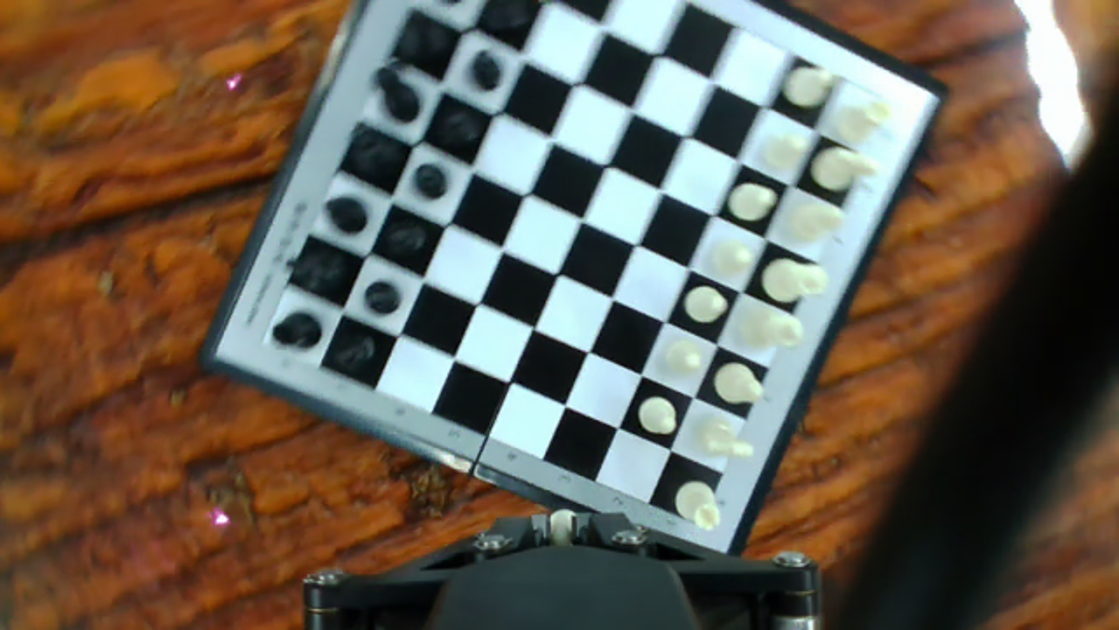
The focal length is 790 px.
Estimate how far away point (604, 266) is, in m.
0.302
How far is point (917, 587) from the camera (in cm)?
33.4
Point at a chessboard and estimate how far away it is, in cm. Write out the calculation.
Location: (591, 177)
Edges: (310, 104), (834, 332)
Apparent span = sqrt((834 - 310)^2 + (332 - 104)^2) = 571 px
Physical span: about 21.8 cm
Depth = focal length * physical span / apparent span = 790 * 21.8 / 571 = 30.2 cm
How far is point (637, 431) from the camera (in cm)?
30.7
